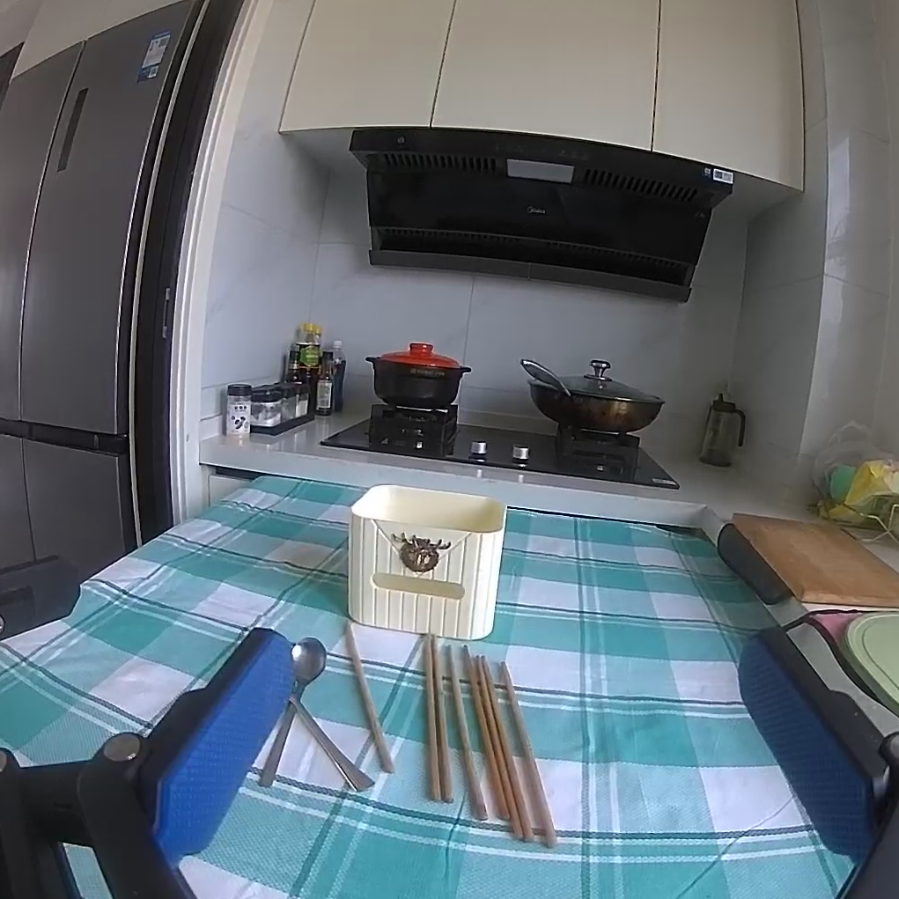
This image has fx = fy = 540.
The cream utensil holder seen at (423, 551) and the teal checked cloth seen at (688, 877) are 38.2 centimeters apart.
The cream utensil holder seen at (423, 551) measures 15.7 centimeters across.
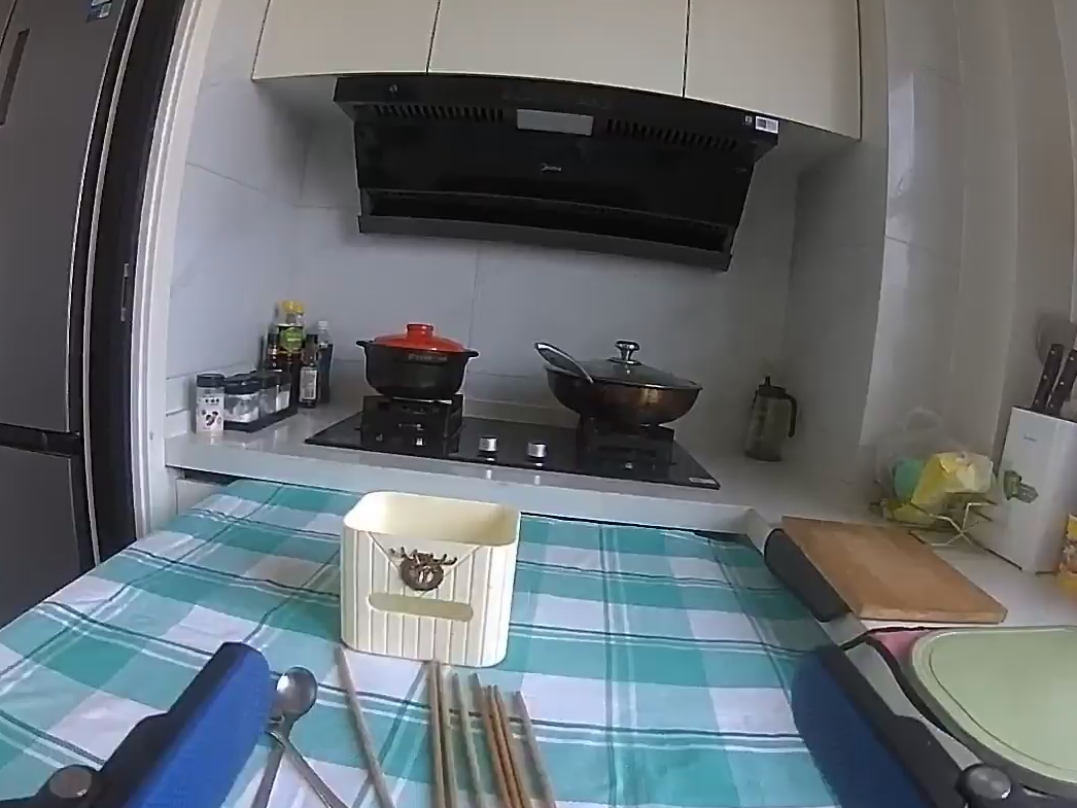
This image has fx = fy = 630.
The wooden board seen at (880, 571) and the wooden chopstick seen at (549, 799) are 51.4 centimeters apart.
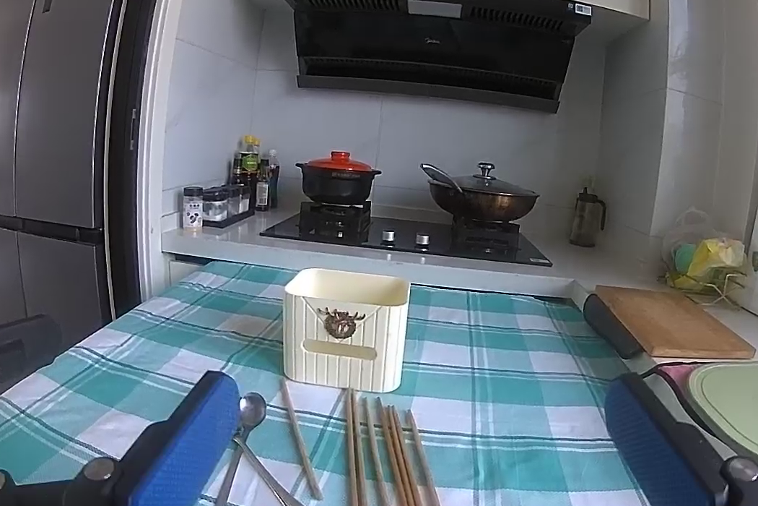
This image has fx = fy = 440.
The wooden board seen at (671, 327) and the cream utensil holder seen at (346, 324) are 52.9 centimeters apart.
